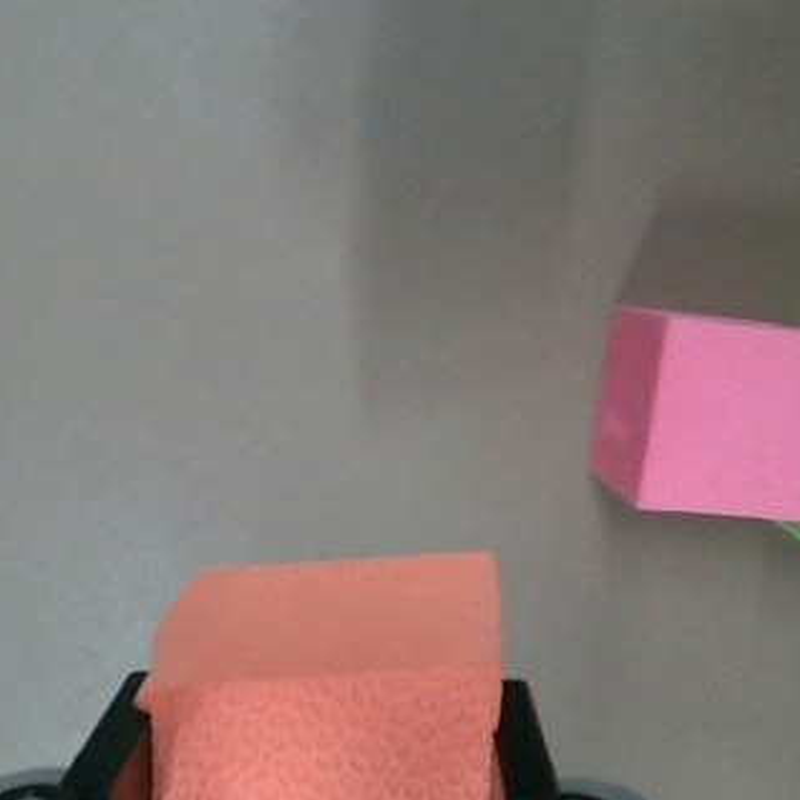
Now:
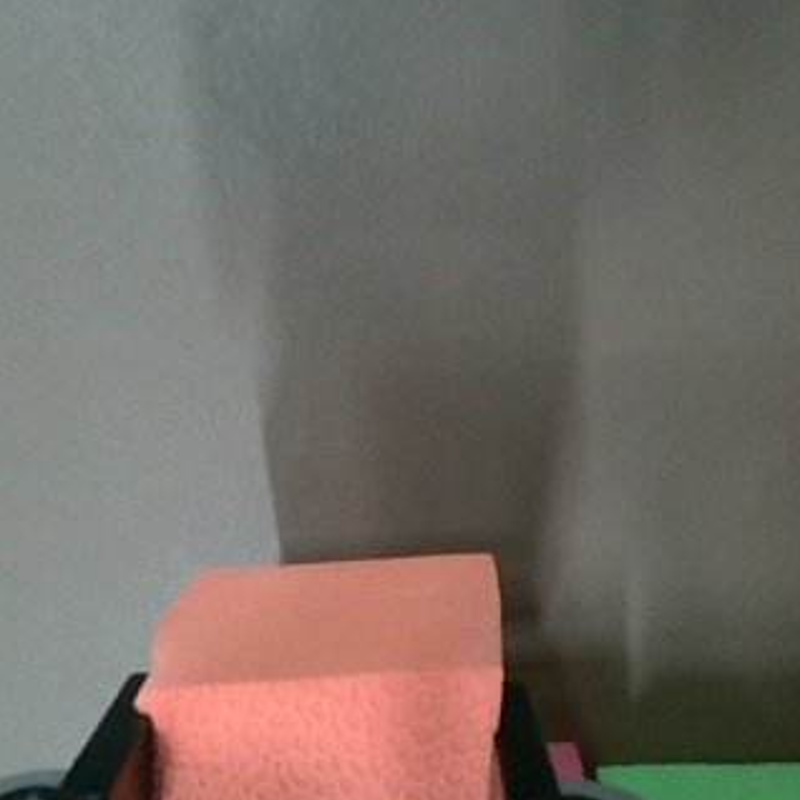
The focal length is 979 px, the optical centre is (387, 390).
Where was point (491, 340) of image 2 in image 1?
[773, 20]
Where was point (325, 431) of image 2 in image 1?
[655, 60]
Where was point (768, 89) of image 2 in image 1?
out of view
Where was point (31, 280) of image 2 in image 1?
out of view
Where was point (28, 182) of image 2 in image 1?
out of view
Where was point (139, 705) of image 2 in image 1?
on the gripper
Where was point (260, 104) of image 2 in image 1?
out of view
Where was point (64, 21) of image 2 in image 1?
out of view
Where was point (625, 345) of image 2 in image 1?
out of view
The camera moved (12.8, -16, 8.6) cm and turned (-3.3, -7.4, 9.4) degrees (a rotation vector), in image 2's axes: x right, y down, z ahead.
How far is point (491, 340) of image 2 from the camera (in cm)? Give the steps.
Match in image 1: (773, 20)
Lens distortion: small
With the camera's turn undone = (773, 20) rotated by (3.3, 7.4, -9.4) degrees = (862, -145)
Disparity in y = -145 - 340 = -485 px
Pixels from centre = -145 - 390 = -535 px
Depth = (focal length * move down - pixels from centre * move ahead) / disparity = (979 * (-16) - (-535) * 8.6) / (-485) = (-15664 - (-4601)) / (-485) = -11063 / (-485) = 22.8 cm
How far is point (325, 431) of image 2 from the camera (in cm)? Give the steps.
Match in image 1: (655, 60)
Lens distortion: small
With the camera's turn undone = (655, 60) rotated by (3.3, 7.4, -9.4) degrees = (737, -73)
Disparity in y = -73 - 431 = -504 px
Pixels from centre = -73 - 390 = -463 px
Depth = (focal length * move down - pixels from centre * move ahead) / disparity = (979 * (-16) - (-463) * 8.6) / (-504) = (-15664 - (-3981.8)) / (-504) = -11682.2 / (-504) = 23.2 cm
